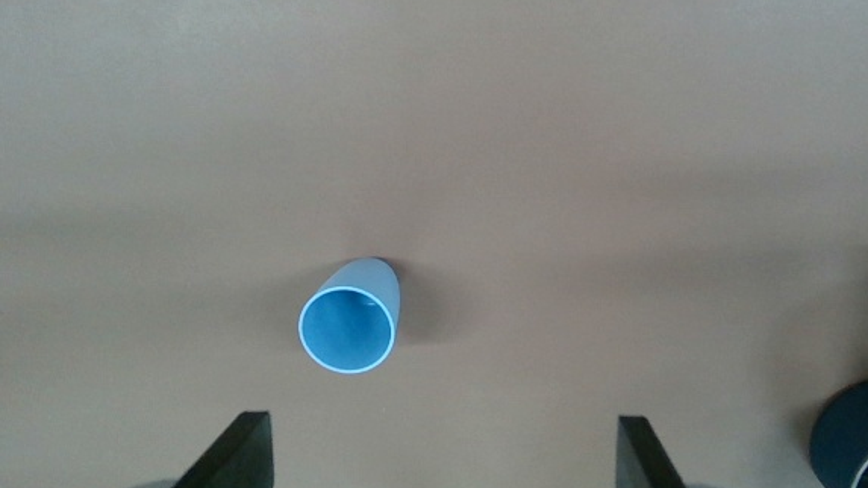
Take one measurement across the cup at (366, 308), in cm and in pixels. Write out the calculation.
Physical span ≈ 10.0 cm
Edge pixels: (316, 359), (396, 279)
Span in the image = √((396 − 316)² + (359 − 279)²) = 113 px
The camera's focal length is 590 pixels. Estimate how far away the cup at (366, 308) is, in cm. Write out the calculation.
Distance from the camera = focal length × physical span ÷ span in the image = 590 × 10.0 ÷ 113 = 52.2 cm
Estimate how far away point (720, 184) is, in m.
0.556
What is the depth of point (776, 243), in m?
0.573
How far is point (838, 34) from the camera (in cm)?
52.1
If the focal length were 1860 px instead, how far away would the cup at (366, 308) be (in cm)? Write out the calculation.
Distance from the camera = focal length × physical span ÷ span in the image = 1860 × 10.0 ÷ 113 = 164.6 cm
